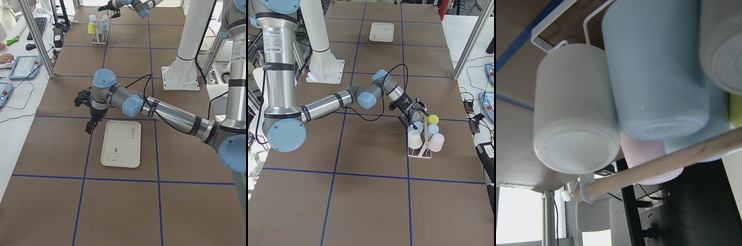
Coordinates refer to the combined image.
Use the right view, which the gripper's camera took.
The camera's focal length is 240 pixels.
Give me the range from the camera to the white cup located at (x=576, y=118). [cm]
14.1 centimeters.
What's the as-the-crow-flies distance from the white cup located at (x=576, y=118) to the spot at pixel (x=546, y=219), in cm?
70.1 centimeters.
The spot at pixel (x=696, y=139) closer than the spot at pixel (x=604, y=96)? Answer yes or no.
No.
